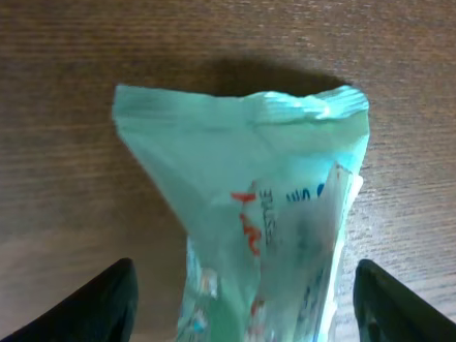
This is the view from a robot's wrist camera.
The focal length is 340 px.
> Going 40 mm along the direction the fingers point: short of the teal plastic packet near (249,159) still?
nope
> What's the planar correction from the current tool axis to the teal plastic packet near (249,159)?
3 mm to the right / 26 mm up
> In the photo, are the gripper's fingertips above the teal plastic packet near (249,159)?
nope
